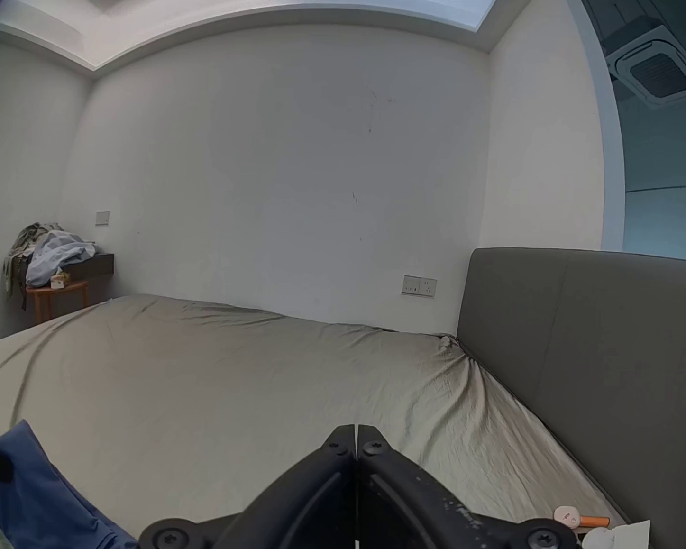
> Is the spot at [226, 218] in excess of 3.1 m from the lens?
No
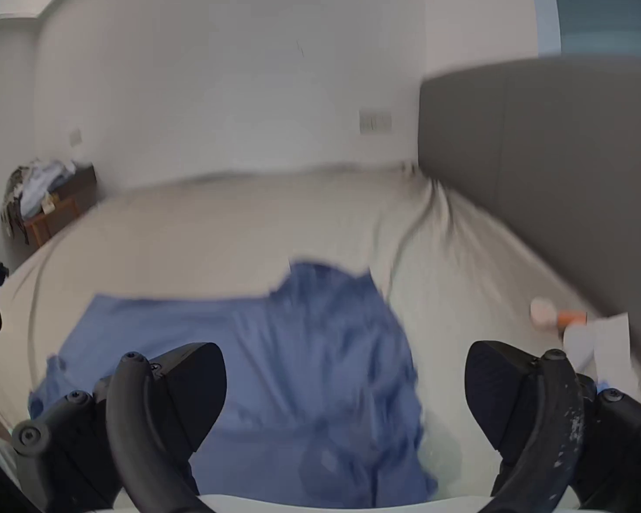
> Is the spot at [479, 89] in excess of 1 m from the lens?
No
